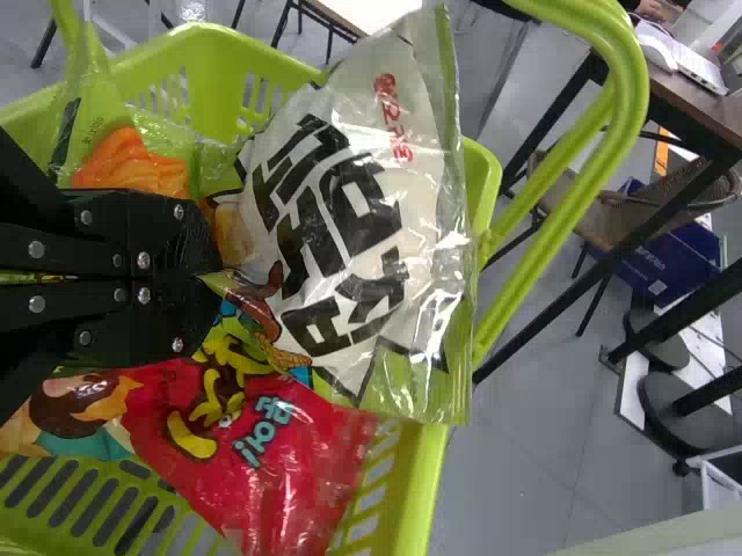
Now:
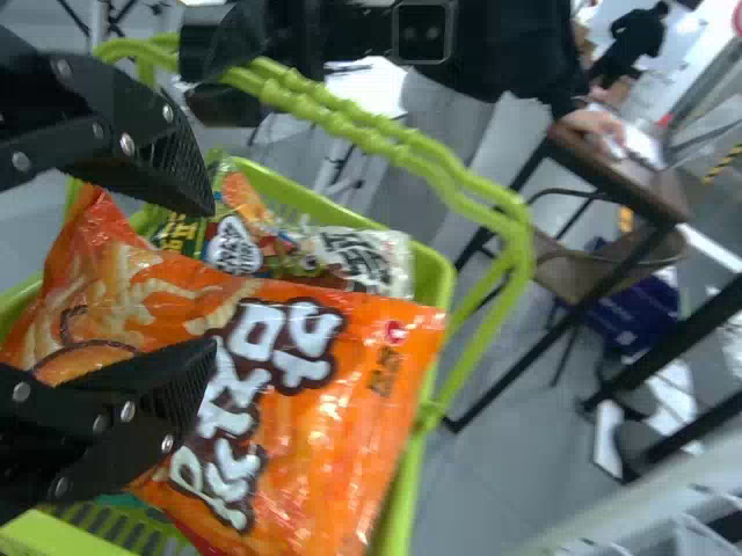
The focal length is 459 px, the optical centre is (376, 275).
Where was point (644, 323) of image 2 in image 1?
[679, 272]
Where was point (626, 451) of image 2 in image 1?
[653, 403]
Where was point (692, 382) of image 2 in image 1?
[723, 336]
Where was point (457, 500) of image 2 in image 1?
[476, 450]
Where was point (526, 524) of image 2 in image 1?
[546, 474]
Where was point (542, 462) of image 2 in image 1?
[564, 413]
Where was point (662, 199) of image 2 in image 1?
[724, 126]
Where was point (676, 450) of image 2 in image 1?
[707, 404]
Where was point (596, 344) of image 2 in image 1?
[625, 294]
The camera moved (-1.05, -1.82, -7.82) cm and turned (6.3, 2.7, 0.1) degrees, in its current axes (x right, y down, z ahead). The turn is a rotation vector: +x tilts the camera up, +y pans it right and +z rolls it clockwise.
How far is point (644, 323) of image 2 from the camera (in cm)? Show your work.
Match in image 1: (679, 272)
Lens distortion: small
Corrected for the turn = (679, 272) rotated by (-6.3, -2.7, -0.1) degrees = (650, 321)
Shift in x = 650 − 644 = 6 px, too small to triangulate
Depth ≈ 219.5 cm
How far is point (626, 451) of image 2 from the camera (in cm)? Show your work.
Match in image 1: (653, 403)
Lens distortion: small
Corrected for the turn = (653, 403) rotated by (-6.3, -2.7, -0.1) degrees = (634, 454)
Shift in x = 634 − 626 = 8 px, too small to triangulate
Depth ≈ 174.8 cm
